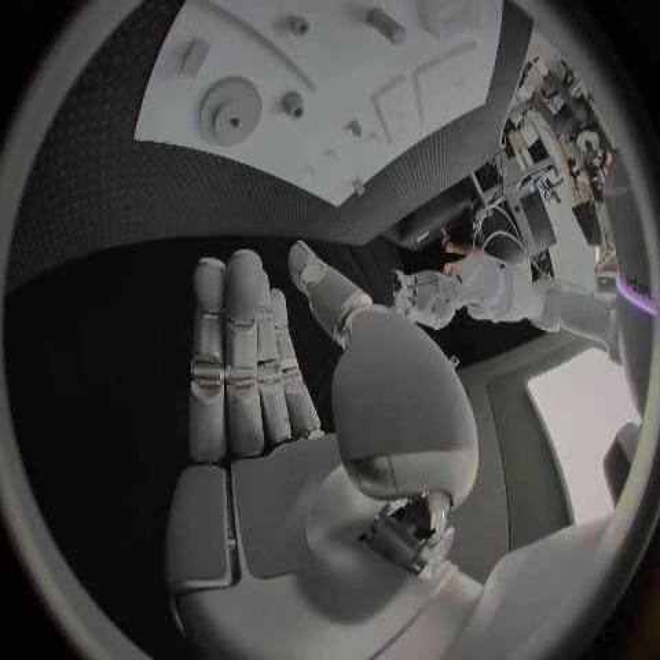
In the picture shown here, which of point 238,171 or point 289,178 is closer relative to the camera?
point 238,171

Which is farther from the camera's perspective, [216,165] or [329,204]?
[329,204]

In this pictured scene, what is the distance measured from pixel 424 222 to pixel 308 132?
4.882 feet

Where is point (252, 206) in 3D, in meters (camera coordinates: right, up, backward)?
(-0.122, 0.166, -0.272)

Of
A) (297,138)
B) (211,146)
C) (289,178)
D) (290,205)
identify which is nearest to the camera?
(211,146)

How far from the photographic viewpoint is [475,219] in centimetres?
110.6

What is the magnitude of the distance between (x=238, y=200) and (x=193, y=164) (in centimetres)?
9.7

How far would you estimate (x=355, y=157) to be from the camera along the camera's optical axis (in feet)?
0.883

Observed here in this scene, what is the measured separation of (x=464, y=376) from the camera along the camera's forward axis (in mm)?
2257

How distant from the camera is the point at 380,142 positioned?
25.0 cm

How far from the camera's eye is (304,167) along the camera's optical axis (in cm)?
24.5

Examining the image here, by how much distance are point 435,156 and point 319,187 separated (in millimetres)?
317

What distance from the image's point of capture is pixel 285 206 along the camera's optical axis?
0.319 metres

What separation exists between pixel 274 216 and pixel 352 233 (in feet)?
1.197

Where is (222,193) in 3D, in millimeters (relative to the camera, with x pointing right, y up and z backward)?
(-145, 154, -210)

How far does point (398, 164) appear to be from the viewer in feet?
1.091

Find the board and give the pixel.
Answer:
[330, 62]

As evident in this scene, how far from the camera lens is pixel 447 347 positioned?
269.3 centimetres
